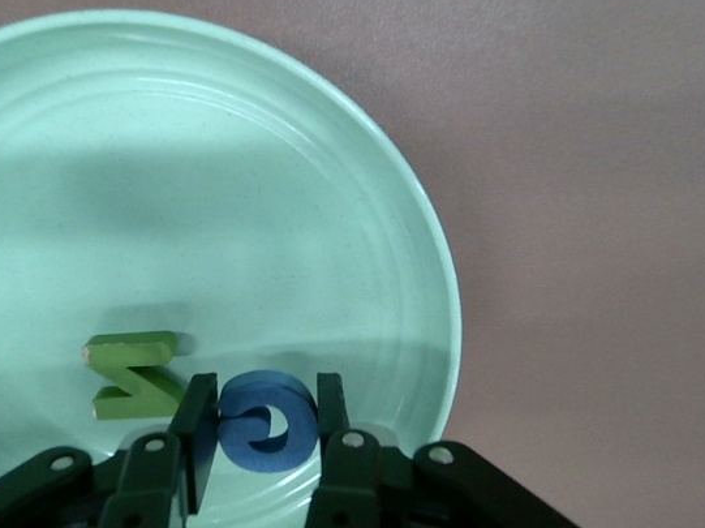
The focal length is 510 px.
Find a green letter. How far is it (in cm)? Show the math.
Location: (133, 374)
Edge pixels: (130, 333), (136, 417)
Span in pixels = sqrt((136 - 130)^2 + (417 - 333)^2) = 84 px
Real span: about 3.0 cm
Depth = focal length * real span / span in pixels = 510 * 3.0 / 84 = 18.2 cm
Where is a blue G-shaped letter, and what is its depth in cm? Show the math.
Location: (262, 421)
Edge pixels: (269, 370), (269, 472)
Span in pixels = 472 - 370 = 102 px
Real span: about 3.0 cm
Depth = focal length * real span / span in pixels = 510 * 3.0 / 102 = 15.0 cm
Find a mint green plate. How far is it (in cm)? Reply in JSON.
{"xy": [310, 230], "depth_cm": 16.6}
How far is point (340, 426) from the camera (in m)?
0.12
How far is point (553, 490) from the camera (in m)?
0.19
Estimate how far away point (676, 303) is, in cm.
17.7
